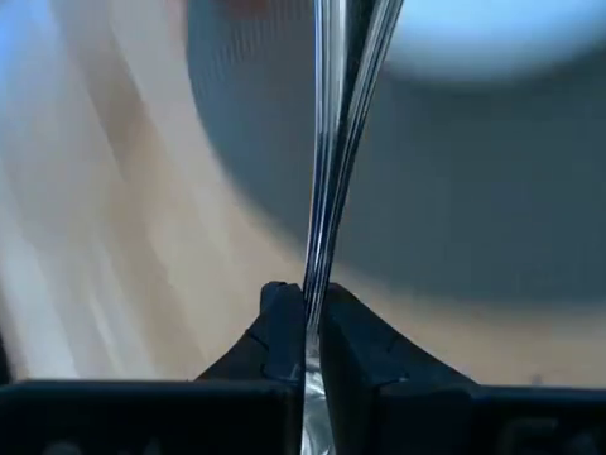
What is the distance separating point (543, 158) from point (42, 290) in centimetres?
40.6

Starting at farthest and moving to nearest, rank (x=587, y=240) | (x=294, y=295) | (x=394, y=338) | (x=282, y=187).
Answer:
(x=282, y=187), (x=587, y=240), (x=294, y=295), (x=394, y=338)

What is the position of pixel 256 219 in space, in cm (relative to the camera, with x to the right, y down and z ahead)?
(-3.0, -0.5, 25.8)

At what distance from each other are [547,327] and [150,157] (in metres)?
0.27

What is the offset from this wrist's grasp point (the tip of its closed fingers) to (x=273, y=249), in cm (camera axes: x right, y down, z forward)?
(-2.1, -0.6, 14.4)

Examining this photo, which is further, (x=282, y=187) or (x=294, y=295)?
(x=282, y=187)

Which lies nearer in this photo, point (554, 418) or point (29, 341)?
point (554, 418)

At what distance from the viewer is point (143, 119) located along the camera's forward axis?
0.995 feet

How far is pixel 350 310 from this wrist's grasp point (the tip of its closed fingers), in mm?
25

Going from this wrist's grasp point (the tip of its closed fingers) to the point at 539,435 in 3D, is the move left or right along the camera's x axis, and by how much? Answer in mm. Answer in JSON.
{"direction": "right", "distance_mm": 19}

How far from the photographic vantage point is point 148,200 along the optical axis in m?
0.30

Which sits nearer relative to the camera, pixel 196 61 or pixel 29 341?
pixel 196 61

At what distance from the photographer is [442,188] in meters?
0.21

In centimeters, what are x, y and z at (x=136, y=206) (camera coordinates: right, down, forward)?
(-12.9, -1.6, 30.7)

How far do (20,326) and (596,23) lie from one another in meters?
0.49

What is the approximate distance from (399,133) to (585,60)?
8.1cm

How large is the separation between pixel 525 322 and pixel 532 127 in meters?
0.09

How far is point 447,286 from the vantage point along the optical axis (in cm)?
20.9

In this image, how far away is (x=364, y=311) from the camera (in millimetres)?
86

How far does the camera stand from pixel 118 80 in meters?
0.32

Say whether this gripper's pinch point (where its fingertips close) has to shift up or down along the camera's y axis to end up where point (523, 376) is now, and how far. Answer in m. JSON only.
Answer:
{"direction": "down", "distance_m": 0.049}

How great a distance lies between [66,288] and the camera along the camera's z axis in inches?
13.76

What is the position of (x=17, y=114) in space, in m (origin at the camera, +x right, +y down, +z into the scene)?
(-0.282, -0.111, 0.380)

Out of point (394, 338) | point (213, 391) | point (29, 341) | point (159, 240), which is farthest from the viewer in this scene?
point (29, 341)

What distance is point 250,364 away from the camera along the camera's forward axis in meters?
0.06

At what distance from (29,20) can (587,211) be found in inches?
18.29

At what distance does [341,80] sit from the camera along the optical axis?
0.09 metres
